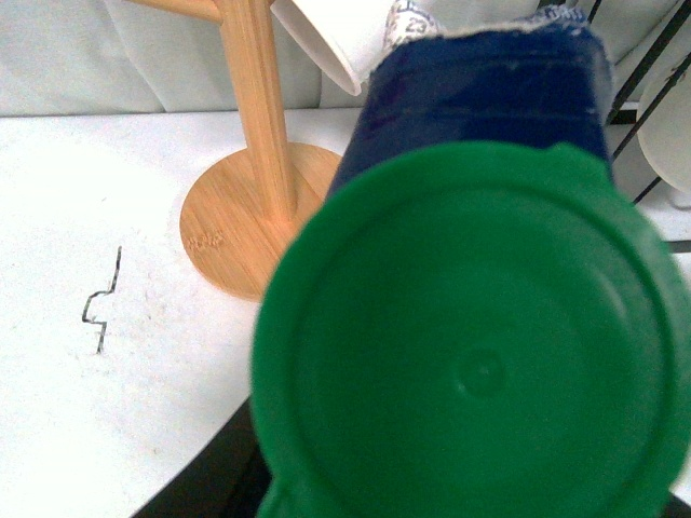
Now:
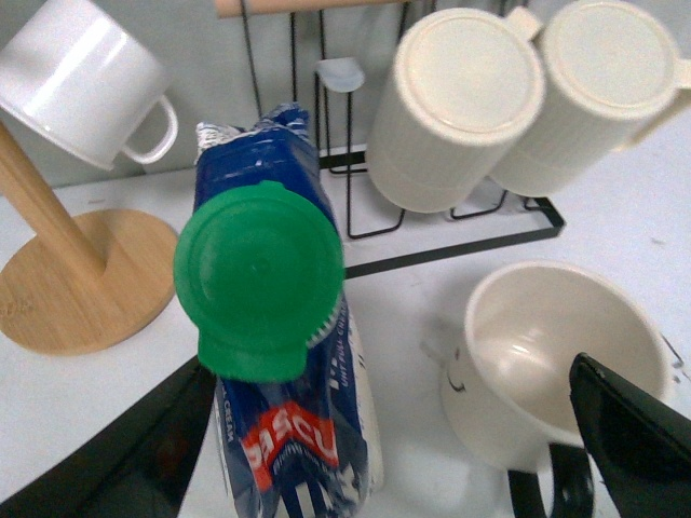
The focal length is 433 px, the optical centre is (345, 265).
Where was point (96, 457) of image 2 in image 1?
on the gripper
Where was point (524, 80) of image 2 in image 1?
out of view
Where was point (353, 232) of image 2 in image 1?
hidden
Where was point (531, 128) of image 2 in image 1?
out of view
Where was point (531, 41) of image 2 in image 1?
out of view
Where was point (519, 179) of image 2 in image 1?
out of view
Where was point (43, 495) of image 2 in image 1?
on the gripper
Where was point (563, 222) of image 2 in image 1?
out of view
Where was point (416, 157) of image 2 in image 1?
out of view
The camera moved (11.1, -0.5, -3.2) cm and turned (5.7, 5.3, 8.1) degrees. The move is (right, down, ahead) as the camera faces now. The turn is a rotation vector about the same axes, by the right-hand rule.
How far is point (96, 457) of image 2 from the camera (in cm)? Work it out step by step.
Same point in image 1: it moves with the camera, so can't triangulate
Estimated depth ≈ 6.6 cm
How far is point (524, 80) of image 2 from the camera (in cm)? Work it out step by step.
Same point in image 1: out of view, so can't triangulate
Estimated depth ≈ 20.2 cm
